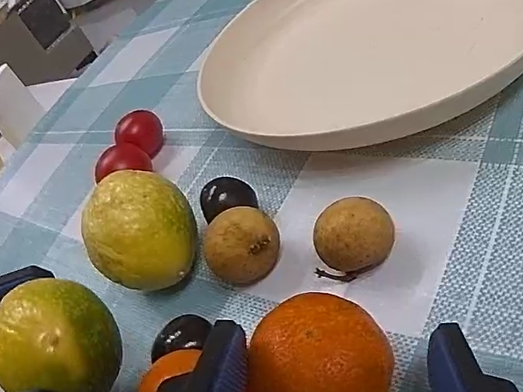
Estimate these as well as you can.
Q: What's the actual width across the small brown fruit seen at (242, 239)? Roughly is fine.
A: 3 cm
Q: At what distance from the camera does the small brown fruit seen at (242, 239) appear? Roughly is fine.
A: 19 cm
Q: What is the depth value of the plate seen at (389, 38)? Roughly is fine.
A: 28 cm
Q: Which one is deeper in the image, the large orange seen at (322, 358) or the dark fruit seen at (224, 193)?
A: The dark fruit
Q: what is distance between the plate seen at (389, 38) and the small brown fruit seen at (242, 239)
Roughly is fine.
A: 16 cm
